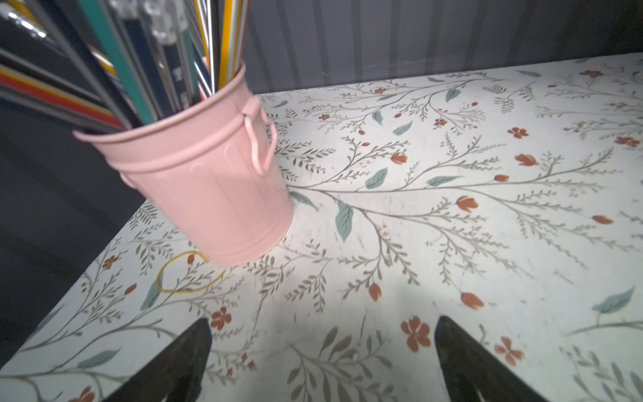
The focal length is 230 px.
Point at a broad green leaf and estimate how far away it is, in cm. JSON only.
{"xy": [376, 180], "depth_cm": 21.4}
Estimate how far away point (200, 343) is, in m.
0.089
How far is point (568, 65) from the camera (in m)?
0.280
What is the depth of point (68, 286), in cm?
22.9
